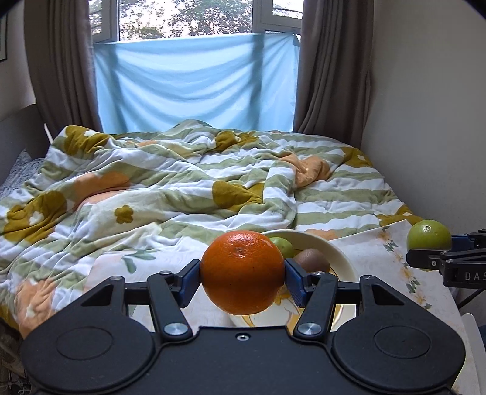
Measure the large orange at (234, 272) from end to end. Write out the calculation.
Real size ≈ 4.9 cm
Opposite edges: (200, 275), (285, 270)
Size in pixels = √((285 - 200)² + (275 - 270)²) = 85 px
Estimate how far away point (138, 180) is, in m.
0.782
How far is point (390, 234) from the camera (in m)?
0.394
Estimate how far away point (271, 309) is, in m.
0.281
